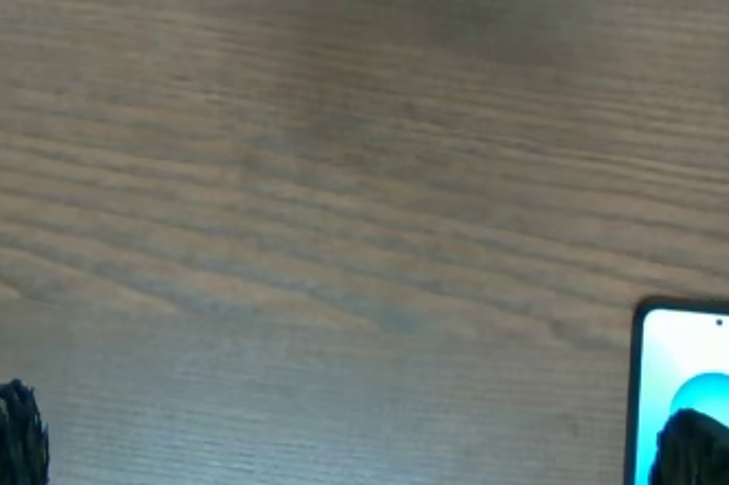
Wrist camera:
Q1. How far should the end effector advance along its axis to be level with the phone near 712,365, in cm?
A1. 18.9

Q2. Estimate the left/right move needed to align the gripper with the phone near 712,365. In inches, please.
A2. right: 6.5

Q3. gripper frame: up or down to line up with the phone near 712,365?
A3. down

